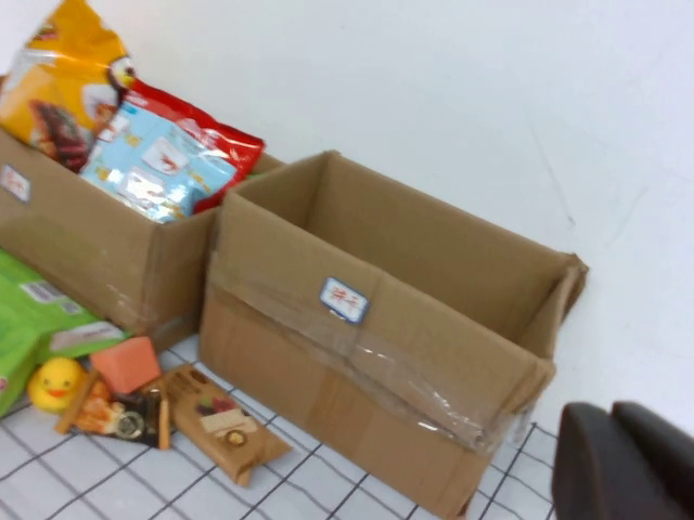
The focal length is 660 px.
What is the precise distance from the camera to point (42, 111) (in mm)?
570

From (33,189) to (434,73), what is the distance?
0.37 metres

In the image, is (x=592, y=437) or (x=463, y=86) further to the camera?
(x=463, y=86)

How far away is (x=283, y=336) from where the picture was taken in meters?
0.55

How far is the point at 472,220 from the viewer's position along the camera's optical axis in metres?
0.62

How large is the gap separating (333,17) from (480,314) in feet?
1.06

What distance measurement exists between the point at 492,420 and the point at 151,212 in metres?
0.33

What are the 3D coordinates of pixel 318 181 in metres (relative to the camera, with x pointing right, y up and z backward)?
(-0.027, 0.094, -0.660)

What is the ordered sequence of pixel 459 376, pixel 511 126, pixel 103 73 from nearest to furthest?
pixel 459 376 < pixel 511 126 < pixel 103 73

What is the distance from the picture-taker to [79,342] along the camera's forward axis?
545 mm

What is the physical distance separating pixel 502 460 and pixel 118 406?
1.144ft

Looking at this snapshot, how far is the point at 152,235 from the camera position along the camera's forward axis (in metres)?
0.52

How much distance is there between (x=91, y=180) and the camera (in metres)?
0.59

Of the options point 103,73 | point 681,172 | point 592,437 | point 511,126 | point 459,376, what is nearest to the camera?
point 592,437

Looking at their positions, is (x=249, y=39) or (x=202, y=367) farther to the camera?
(x=249, y=39)

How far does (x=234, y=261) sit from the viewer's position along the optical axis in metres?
0.54

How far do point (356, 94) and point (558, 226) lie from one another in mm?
234

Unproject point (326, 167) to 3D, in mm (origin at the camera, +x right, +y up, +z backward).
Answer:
(-18, 108, -660)

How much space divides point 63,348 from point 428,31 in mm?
418

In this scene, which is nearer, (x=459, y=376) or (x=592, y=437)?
(x=592, y=437)

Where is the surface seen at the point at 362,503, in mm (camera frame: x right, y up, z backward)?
(14, -186, -537)

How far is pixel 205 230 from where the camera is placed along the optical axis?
1.828ft

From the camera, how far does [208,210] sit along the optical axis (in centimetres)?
56.1
